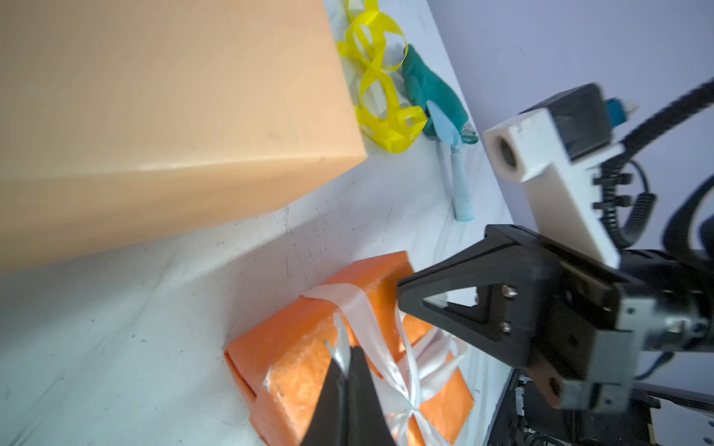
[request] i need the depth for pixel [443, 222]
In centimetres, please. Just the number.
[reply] 38.6
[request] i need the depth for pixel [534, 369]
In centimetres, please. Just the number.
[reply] 14.3
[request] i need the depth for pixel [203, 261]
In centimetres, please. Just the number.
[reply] 18.6
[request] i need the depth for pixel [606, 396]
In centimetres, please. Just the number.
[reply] 11.9
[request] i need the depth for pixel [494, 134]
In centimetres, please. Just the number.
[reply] 14.6
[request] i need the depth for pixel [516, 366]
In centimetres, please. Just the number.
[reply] 15.1
